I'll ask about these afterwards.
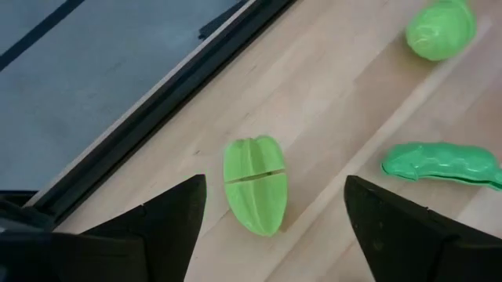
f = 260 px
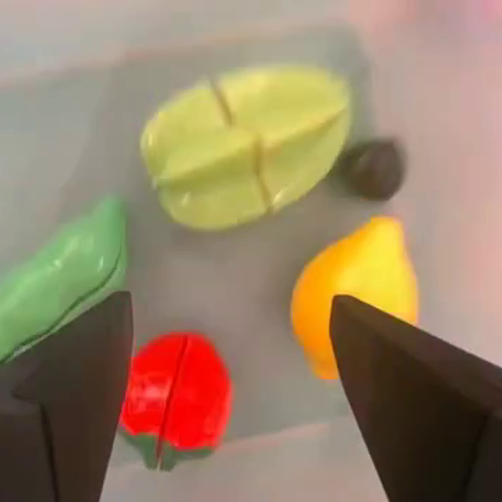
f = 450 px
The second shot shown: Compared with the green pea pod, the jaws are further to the right in the image.
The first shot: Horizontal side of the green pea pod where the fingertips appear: left
